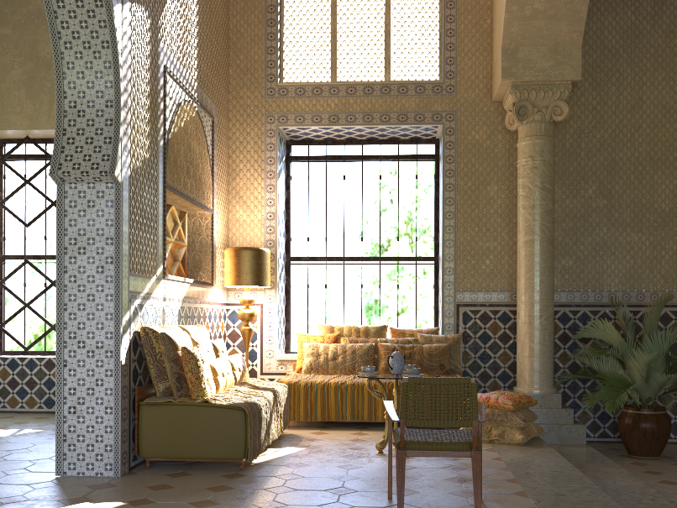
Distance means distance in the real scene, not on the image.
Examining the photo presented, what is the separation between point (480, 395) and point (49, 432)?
6.28 meters

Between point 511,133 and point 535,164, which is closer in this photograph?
point 535,164

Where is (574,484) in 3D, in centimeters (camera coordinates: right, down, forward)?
(242, 236, 740)

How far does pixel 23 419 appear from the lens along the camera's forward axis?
39.8ft

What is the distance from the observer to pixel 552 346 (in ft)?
37.8

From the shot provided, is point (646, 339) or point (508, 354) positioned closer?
point (646, 339)

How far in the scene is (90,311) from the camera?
25.8 ft

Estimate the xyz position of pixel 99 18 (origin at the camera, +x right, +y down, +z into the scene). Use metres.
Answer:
(-2.44, -2.40, 7.88)

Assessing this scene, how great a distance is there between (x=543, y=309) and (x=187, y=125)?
597 centimetres

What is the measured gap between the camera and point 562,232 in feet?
40.9

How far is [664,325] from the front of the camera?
1219 centimetres

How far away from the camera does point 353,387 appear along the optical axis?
36.7ft

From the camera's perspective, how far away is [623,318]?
11248mm

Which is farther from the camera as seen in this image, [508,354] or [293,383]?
[508,354]

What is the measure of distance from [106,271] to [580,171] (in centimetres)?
813

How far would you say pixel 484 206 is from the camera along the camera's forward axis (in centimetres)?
1260

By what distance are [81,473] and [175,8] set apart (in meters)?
6.06

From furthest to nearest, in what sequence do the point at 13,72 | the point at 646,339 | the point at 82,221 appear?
the point at 13,72, the point at 646,339, the point at 82,221

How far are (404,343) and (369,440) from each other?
7.51ft

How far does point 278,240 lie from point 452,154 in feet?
10.8

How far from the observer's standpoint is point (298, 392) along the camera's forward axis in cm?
1126

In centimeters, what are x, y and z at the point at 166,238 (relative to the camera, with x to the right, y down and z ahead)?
(-236, -21, 1034)

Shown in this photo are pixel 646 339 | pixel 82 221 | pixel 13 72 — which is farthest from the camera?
pixel 13 72
